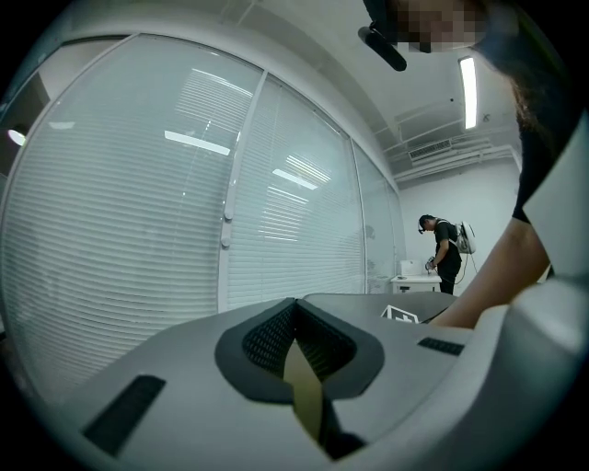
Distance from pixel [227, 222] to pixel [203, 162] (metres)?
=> Measured point to point, pixel [203, 162] and pixel [227, 222] are 0.256 m apart.
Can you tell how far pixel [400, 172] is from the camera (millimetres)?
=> Pixel [400, 172] has a depth from the camera of 2662 mm.
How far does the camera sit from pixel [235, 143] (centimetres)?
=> From the lens, pixel [235, 143] is about 52.1 cm away.
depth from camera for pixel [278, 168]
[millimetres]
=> The depth of pixel [278, 168] is 662 mm.
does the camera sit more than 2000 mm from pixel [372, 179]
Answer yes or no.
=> No.
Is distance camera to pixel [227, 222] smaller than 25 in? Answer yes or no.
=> Yes.
